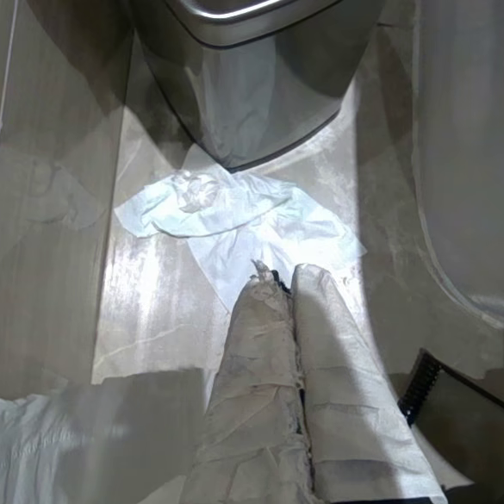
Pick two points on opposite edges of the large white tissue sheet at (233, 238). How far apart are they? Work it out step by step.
Real span ≈ 13.4 cm
Edges: (205, 274), (278, 181)
Apparent span = √((278 − 205)² + (274 − 181)²) = 118 px
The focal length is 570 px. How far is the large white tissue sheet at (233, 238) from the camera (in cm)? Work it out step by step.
Distance = focal length × real span / apparent span = 570 × 13.4 / 118 = 64.7 cm
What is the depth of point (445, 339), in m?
0.64
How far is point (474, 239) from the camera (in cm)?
56.5
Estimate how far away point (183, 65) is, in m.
0.43
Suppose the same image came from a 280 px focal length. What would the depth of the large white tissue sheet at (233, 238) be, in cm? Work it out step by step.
Distance = focal length × real span / apparent span = 280 × 13.4 / 118 = 31.8 cm
